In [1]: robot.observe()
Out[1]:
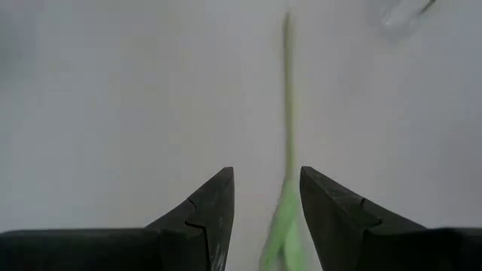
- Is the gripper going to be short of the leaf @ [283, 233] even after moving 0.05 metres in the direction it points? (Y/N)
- Y
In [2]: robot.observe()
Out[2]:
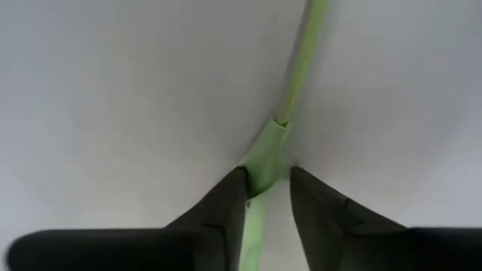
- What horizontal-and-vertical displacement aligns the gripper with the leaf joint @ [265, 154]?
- Move the gripper 0.002 metres left and 0.015 metres up.
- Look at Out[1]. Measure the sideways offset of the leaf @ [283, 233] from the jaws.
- 0.026 metres right, more or less.
